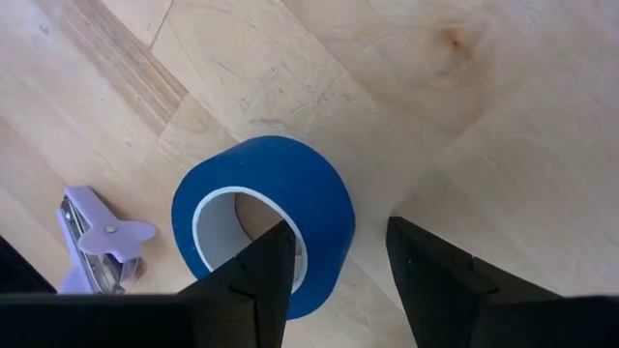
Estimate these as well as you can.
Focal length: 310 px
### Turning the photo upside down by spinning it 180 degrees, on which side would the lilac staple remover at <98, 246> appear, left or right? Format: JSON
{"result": "right"}

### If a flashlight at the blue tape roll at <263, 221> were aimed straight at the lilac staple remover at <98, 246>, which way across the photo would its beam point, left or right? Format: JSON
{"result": "left"}

